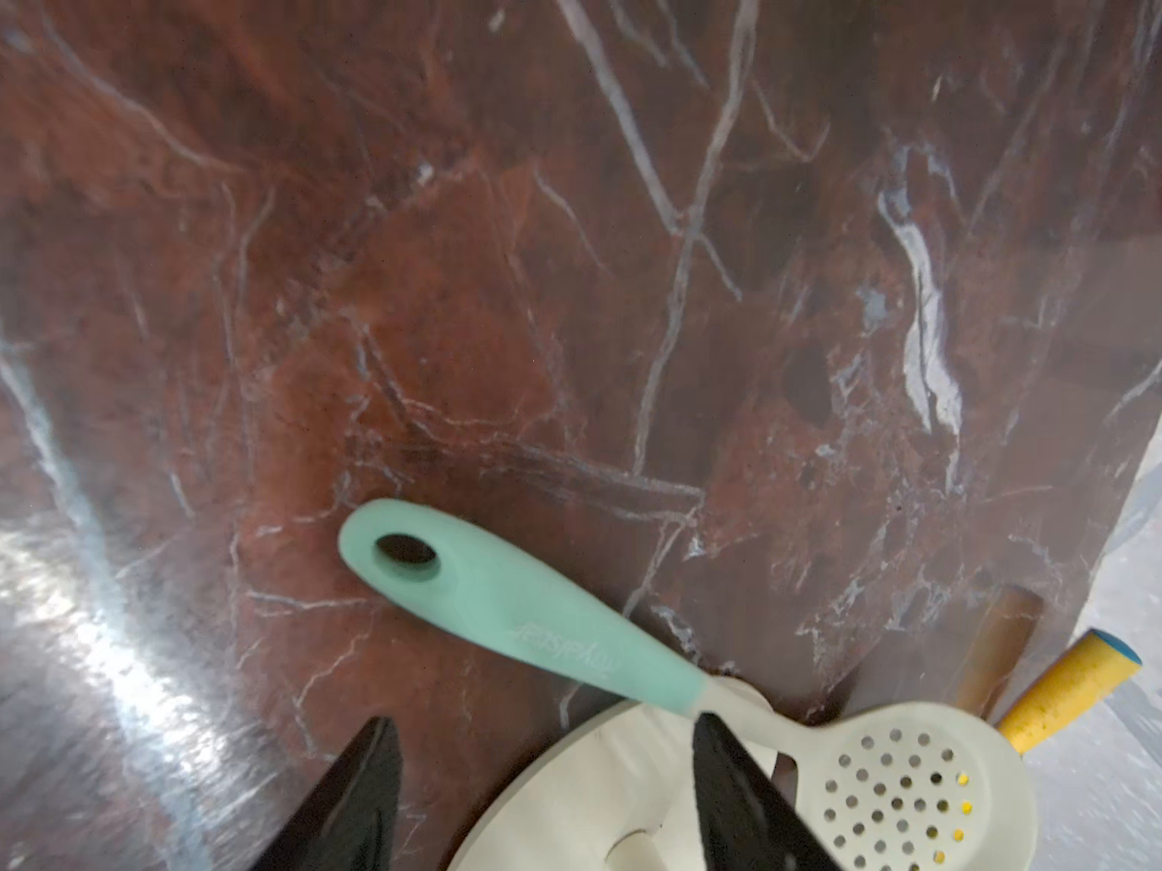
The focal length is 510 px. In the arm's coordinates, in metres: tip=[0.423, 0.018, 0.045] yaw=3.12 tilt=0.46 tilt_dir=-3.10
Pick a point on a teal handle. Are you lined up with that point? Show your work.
Teal handle: pixel (493, 595)
Spot straight below the gripper: (501, 647)
Gap right in the image ≈ -0.001 m
Gap up in the image ≈ 0.015 m
Image right, in the arm's axes = (cos(yaw), sin(yaw)) = (cos(3.12), sin(3.12)) = (-1.000, 0.022)
Image up, in the arm's axes = (-sin(yaw), cos(yaw)) = (-0.022, -1.000)
Move = gap right · image right + gap up · image up = -0.001 · (-1.000, 0.022) + 0.015 · (-0.022, -1.000) = (0.001, -0.015) m
New position = tip + move = (0.423, 0.018) + (0.001, -0.015) = (0.424, 0.003) m
Distance to move = √(0.001² + (-0.015)²) = 0.015 m
Lined up (within 0.02 m)? 0.015 < 0.02, so yes
